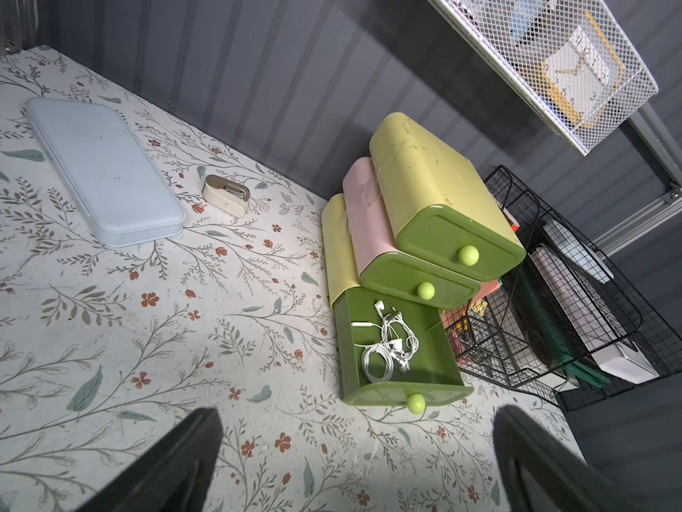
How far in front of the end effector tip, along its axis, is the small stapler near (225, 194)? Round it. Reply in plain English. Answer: The gripper's remaining advance to be level with the small stapler near (225, 194) is 0.36 metres.
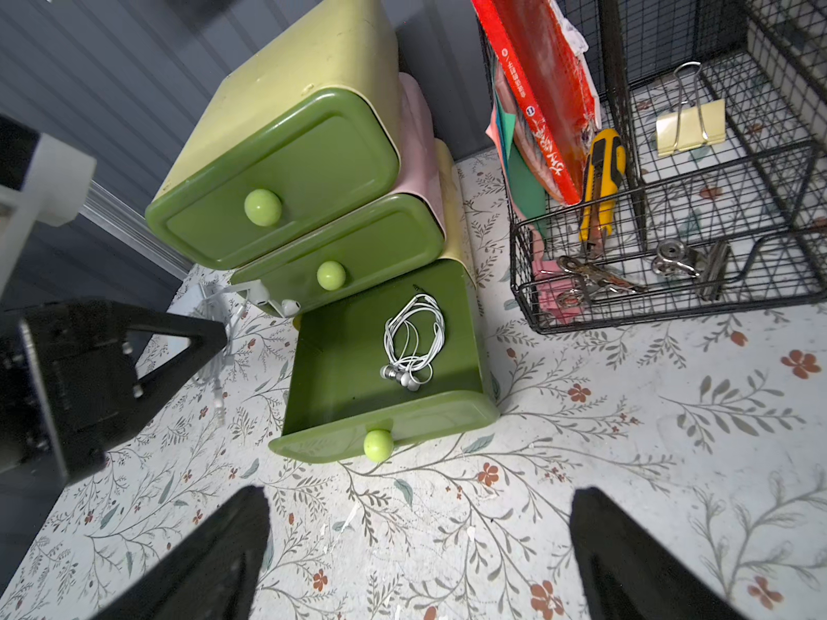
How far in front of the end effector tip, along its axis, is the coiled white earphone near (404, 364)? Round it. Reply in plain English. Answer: The gripper's remaining advance to be level with the coiled white earphone near (404, 364) is 0.22 metres.
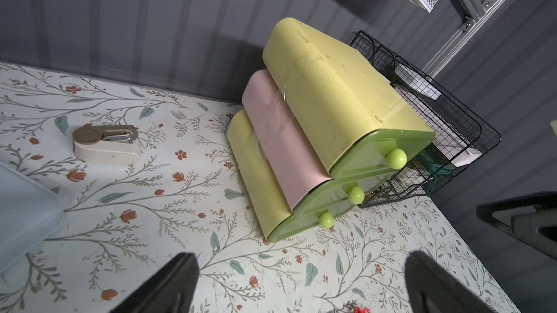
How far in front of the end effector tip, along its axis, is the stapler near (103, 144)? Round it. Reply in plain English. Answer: The gripper's remaining advance to be level with the stapler near (103, 144) is 0.17 metres.
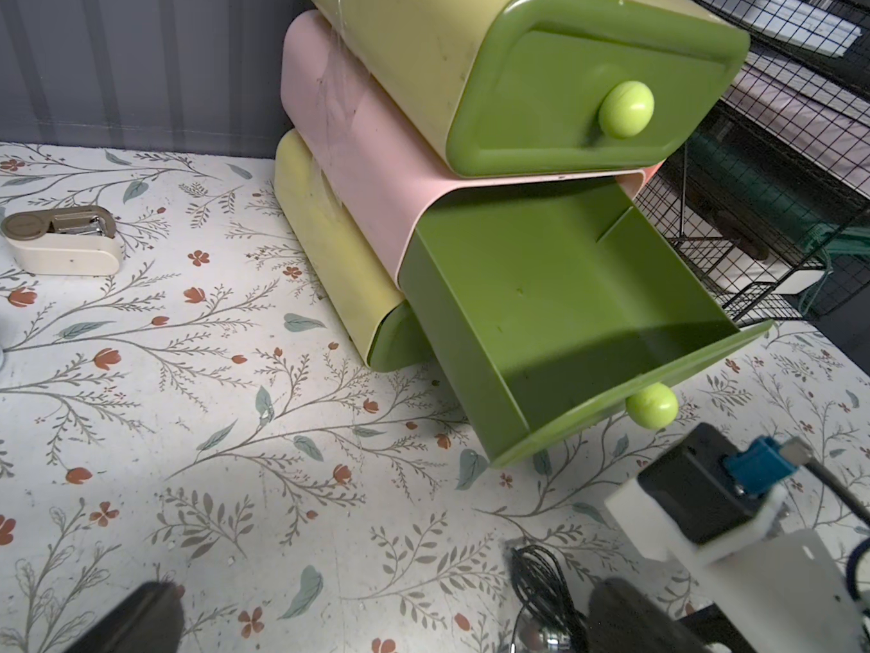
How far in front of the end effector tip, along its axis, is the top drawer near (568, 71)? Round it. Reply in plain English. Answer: The gripper's remaining advance to be level with the top drawer near (568, 71) is 0.16 metres.
